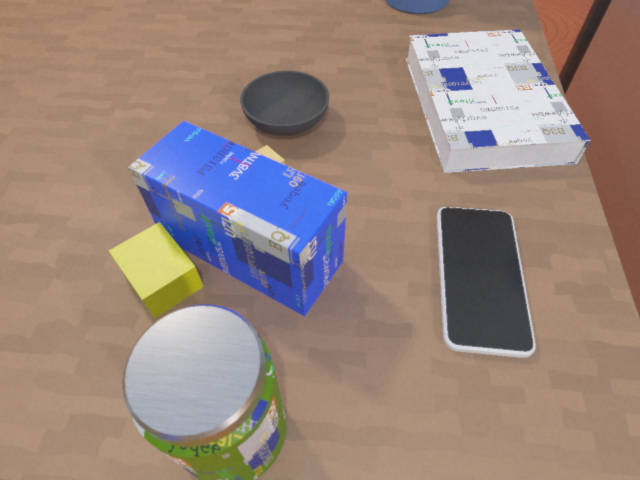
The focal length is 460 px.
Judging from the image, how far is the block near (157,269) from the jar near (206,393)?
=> 17.3 cm.
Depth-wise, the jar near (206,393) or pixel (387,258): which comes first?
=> The jar near (206,393).
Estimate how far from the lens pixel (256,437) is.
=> 23.7 cm.
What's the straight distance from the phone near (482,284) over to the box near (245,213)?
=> 20.3 cm.
